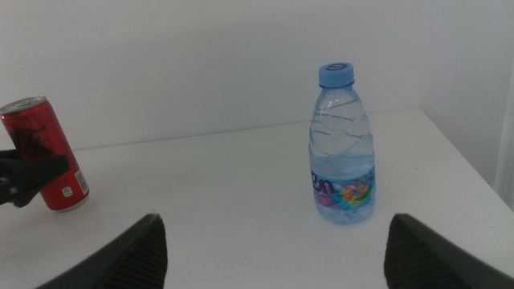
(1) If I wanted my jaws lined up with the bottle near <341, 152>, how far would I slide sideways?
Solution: Right: 7.0 centimetres
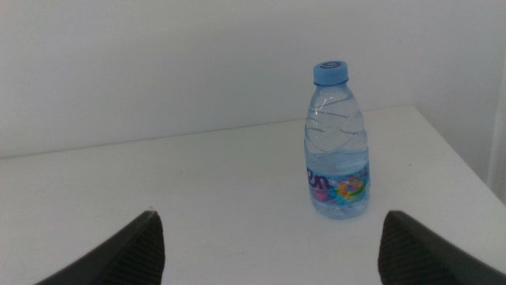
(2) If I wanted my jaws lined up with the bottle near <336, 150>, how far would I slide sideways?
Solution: Right: 7.0 centimetres
